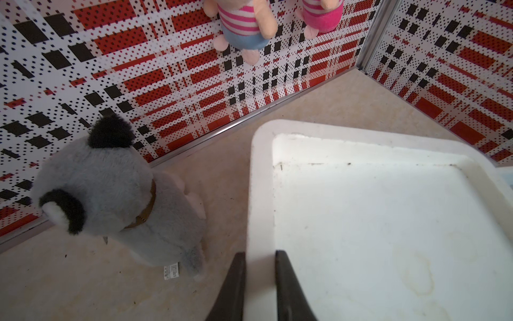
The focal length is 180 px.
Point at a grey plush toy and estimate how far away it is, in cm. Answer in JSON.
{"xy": [98, 192], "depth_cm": 19.4}
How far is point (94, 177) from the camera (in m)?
0.194
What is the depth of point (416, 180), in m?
0.155
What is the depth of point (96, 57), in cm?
27.9
